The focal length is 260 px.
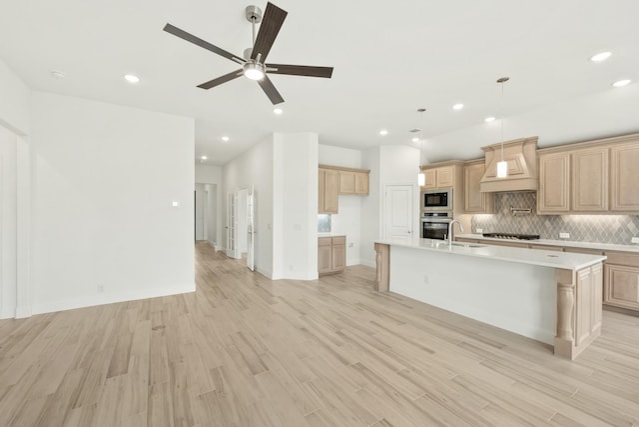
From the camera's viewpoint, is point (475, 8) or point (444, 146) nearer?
point (475, 8)

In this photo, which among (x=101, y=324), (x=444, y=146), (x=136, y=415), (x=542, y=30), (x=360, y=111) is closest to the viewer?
(x=136, y=415)

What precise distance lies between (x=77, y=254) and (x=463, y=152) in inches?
294

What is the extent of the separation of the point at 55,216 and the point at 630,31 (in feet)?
23.0

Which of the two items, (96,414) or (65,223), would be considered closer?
(96,414)

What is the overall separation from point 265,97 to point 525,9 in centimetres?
300

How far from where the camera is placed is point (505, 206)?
5527 mm

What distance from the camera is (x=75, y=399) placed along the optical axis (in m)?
2.05

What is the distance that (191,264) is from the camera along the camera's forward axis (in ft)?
15.5

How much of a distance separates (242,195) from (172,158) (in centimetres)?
284

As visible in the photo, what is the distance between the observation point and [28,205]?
3.62 metres

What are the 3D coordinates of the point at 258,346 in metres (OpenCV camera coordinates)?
(-0.67, 1.45, 2.87)

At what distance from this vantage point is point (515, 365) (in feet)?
8.18

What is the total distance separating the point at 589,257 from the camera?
3.03 m

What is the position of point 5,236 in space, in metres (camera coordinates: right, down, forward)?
(-4.25, 0.31, 3.55)

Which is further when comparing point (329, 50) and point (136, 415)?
point (329, 50)

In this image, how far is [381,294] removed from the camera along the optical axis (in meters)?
4.59

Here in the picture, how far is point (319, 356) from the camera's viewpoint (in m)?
2.66

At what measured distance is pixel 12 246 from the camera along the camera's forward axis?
11.7ft

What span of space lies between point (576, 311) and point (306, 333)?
112 inches

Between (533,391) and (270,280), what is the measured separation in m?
4.37

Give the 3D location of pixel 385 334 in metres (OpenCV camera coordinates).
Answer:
(0.79, 1.43, 3.11)

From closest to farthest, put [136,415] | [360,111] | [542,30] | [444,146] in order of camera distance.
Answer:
[136,415] → [542,30] → [360,111] → [444,146]
